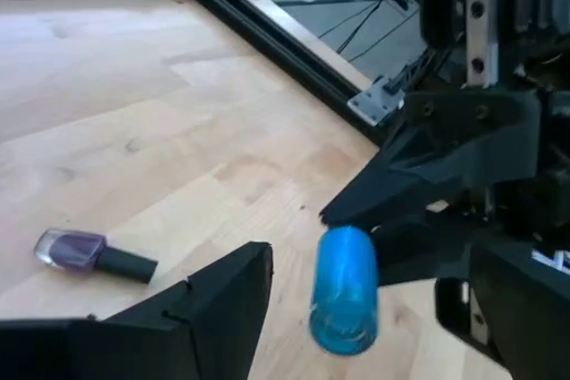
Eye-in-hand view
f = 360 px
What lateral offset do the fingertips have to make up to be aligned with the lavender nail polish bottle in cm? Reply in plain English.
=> About 16.2cm left, I think.
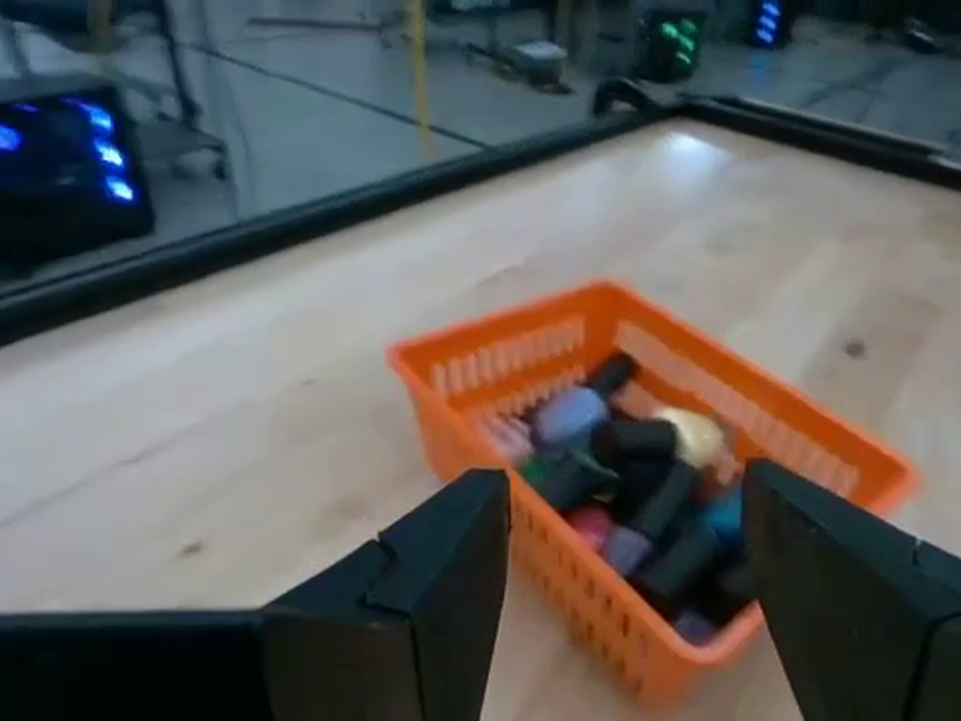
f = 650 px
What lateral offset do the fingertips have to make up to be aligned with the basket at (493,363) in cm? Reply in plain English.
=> About 4.0cm left, I think.
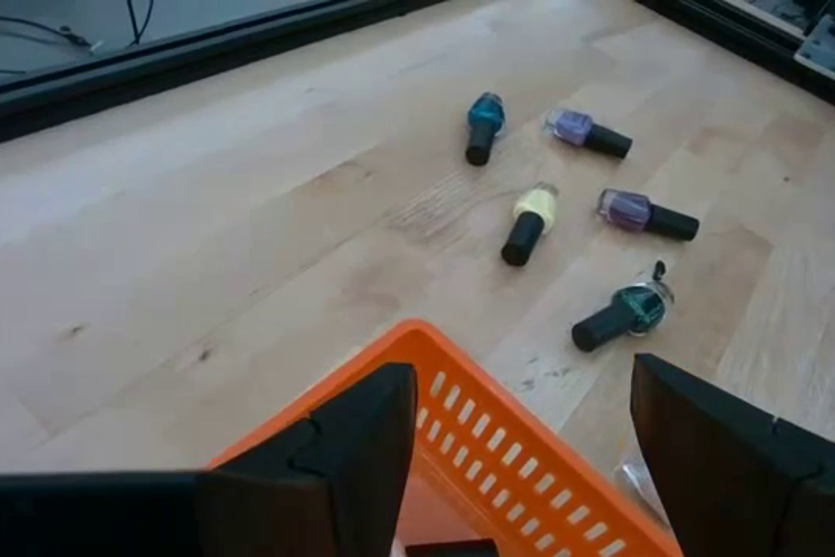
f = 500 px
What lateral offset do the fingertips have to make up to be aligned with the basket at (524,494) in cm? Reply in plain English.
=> About 0.7cm right, I think.
